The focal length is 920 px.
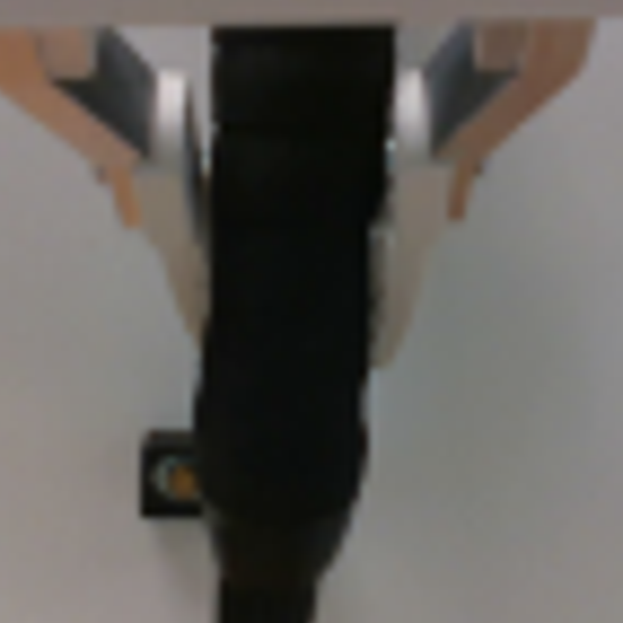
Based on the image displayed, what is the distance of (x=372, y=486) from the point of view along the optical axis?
248 mm

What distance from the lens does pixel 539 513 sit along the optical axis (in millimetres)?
254

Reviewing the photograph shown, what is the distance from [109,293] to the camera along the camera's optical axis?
0.791ft

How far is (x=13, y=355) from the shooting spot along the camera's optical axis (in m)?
0.240

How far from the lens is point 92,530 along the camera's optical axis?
0.241 meters

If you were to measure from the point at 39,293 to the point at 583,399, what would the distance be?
0.148 m

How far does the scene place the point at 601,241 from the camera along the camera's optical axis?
253 millimetres

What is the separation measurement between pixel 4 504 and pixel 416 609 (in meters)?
0.113

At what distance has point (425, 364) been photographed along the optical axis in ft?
0.819

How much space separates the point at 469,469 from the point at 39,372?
117mm

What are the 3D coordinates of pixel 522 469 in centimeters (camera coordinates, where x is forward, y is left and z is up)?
(25.3, -5.8, -4.4)

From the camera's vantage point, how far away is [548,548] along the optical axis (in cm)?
25.5

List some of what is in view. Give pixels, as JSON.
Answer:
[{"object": "black handle", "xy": [302, 355]}]

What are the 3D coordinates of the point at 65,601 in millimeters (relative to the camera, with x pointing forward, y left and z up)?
(239, 63, -75)

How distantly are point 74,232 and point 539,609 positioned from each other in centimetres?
16.2
